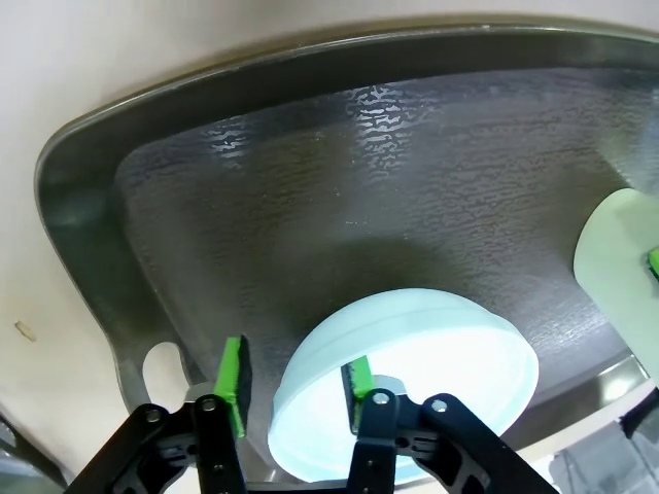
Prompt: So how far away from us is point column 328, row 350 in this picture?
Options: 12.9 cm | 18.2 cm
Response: 12.9 cm

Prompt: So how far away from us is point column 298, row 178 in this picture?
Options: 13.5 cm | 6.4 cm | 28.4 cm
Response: 13.5 cm

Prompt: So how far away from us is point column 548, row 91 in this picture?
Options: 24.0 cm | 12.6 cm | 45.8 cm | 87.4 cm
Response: 12.6 cm

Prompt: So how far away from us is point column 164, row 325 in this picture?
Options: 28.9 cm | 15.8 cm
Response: 15.8 cm

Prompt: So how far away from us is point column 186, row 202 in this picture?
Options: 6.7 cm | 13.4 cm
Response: 13.4 cm

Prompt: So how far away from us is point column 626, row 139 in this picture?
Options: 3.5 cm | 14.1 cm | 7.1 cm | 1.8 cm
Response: 14.1 cm

